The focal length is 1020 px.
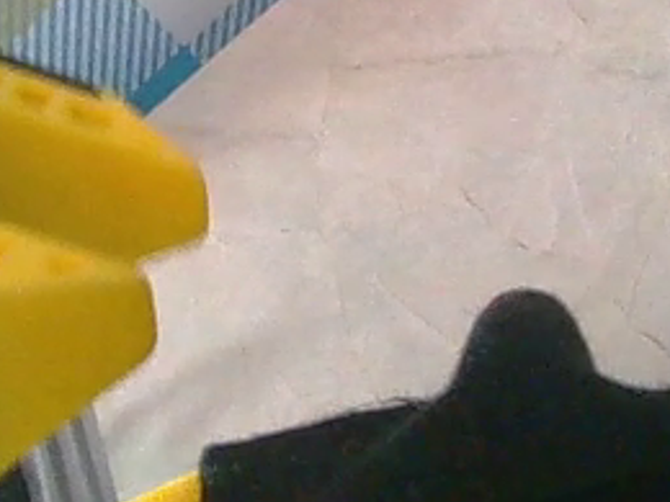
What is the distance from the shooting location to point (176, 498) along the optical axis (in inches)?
3.35

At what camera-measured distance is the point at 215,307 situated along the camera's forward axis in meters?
0.504

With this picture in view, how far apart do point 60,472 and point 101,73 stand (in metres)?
0.278

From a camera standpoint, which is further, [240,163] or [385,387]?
[240,163]

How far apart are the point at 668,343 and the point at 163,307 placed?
10.24 inches

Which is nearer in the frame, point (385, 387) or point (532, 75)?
point (385, 387)

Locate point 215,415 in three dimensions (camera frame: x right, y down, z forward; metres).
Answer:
(-0.055, 0.074, 0.466)

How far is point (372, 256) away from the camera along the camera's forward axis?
463mm

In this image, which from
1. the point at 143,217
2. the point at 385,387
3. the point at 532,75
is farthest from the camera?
the point at 532,75

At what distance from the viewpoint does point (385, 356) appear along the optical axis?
0.431 metres

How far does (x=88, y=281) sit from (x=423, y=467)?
82 mm

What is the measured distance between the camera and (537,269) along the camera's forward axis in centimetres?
41.1

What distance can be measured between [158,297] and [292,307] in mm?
94

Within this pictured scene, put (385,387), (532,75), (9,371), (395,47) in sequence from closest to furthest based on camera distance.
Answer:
(9,371), (385,387), (532,75), (395,47)

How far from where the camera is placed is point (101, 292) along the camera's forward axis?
14.9 cm

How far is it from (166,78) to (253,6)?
3.07 inches

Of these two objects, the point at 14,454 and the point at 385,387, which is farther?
the point at 385,387

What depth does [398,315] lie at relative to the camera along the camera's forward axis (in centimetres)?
43.9

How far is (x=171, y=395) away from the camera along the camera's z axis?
1.608ft

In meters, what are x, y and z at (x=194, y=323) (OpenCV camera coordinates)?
(-0.070, 0.035, 0.507)

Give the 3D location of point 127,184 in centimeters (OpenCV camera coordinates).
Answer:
(-4.0, -1.3, 19.1)

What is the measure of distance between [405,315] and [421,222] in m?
0.046

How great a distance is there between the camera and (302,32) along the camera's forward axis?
1.919ft
